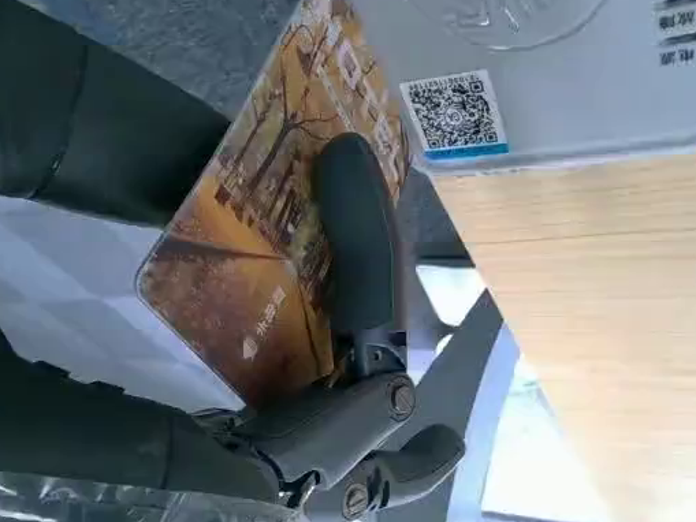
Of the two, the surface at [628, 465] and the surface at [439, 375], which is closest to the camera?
The surface at [628, 465]
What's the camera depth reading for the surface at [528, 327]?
10 inches
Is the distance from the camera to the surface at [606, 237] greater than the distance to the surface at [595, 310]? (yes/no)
No
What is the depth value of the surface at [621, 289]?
8 inches
